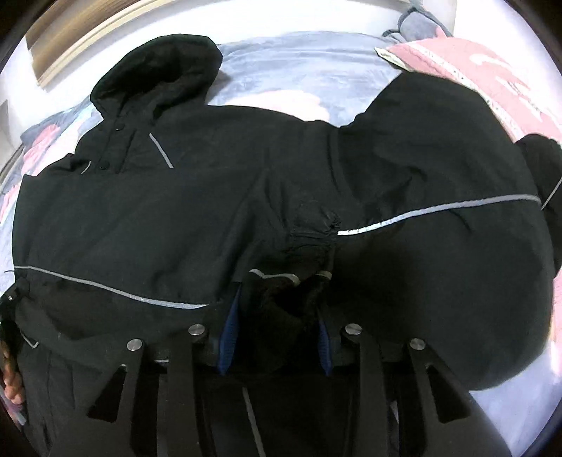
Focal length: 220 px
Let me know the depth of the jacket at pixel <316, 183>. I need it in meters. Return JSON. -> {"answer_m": 0.144}
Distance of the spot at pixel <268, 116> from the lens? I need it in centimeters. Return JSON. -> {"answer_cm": 18.6}
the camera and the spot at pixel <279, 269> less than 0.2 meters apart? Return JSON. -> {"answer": true}
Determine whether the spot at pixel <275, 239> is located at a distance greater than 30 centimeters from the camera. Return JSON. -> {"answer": false}
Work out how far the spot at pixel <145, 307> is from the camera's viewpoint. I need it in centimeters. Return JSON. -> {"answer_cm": 11.4}
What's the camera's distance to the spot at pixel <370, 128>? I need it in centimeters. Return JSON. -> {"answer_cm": 14.9}
